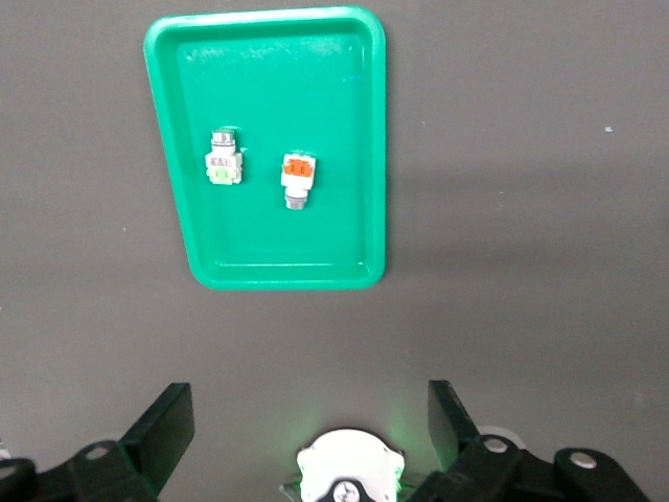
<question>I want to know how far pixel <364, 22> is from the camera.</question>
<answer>423 millimetres.</answer>
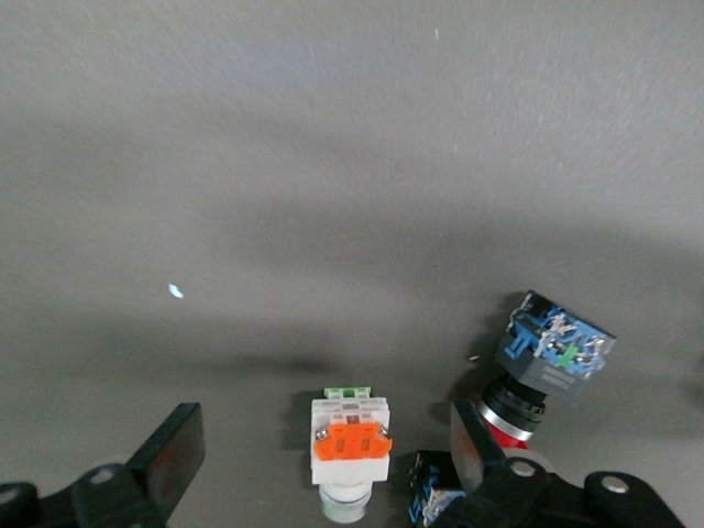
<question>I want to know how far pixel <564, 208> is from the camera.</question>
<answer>202 millimetres.</answer>
